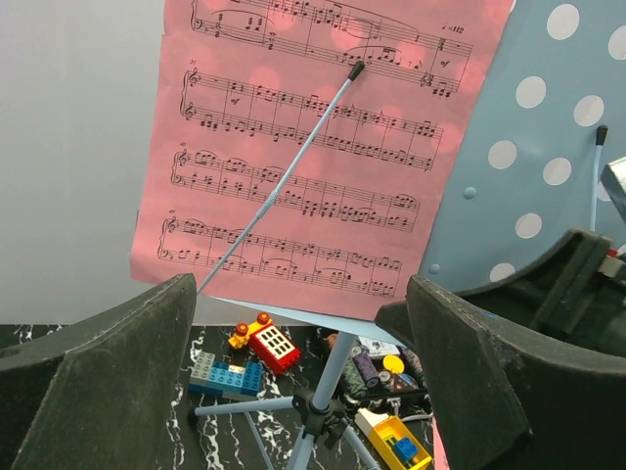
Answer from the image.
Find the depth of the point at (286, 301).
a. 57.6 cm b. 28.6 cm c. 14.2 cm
b

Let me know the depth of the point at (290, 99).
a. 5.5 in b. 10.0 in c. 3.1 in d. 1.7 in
b

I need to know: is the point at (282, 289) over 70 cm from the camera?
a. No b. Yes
a

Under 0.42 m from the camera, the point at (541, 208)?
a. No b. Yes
b

